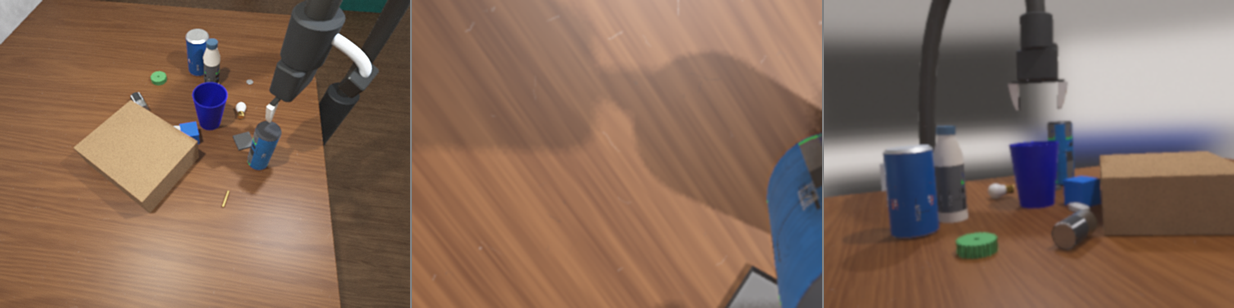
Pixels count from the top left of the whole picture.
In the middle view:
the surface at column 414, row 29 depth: 11.5in.
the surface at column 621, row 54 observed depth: 11.1in.
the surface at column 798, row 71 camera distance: 10.7in.
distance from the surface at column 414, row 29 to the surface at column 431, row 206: 2.8in.
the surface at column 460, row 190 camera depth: 12.0in.
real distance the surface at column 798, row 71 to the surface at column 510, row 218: 5.3in.
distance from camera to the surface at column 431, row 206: 12.2in.
